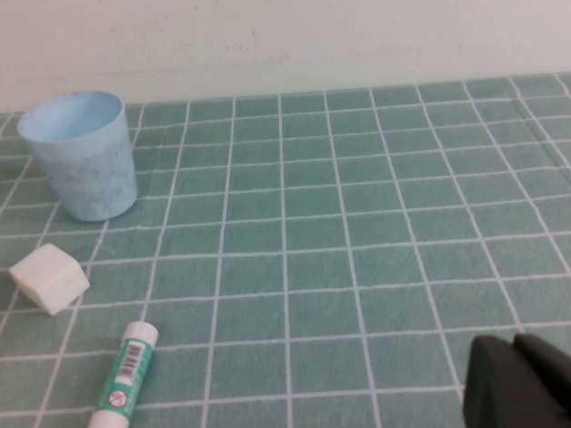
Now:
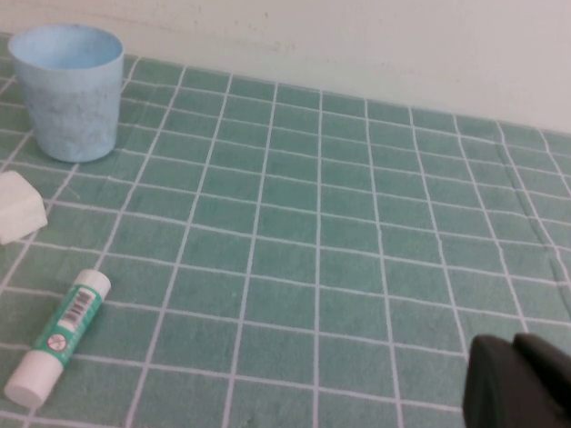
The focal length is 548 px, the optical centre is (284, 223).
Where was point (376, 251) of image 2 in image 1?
[408, 239]
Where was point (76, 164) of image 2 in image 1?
[106, 221]
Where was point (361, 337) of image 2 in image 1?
[409, 330]
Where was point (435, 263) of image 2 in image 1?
[471, 237]
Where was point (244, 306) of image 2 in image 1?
[287, 324]
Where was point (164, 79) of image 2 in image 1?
[171, 119]
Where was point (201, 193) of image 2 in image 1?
[226, 221]
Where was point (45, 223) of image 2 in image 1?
[87, 285]
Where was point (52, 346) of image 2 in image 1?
[114, 403]
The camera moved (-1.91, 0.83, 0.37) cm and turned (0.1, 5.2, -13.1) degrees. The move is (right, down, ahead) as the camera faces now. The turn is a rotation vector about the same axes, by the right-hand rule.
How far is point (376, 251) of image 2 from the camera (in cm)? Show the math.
Match in image 1: (408, 239)
Lens distortion: small
With the camera's turn undone = (408, 239) rotated by (-0.1, -5.2, 13.1) degrees = (350, 261)
Shift in x = 350 − 376 = -26 px
Pixels from centre = 350 − 284 = 66 px
Depth = (focal length × move right − pixels from centre × move ahead) / shift = (548 × (-1.91) − 66 × 0.37) / (-26) = (-1046.68 − 24.42) / (-26) = -1071.1 / (-26) = 41.2 cm
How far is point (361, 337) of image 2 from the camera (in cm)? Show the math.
Match in image 1: (409, 330)
Lens distortion: small
With the camera's turn undone = (409, 330) rotated by (-0.1, -5.2, 13.1) degrees = (331, 349)
Shift in x = 331 − 361 = -30 px
Pixels from centre = 331 − 284 = 47 px
Depth = (focal length × move right − pixels from centre × move ahead) / shift = (548 × (-1.91) − 47 × 0.37) / (-30) = (-1046.68 − 17.39) / (-30) = -1064.07 / (-30) = 35.5 cm
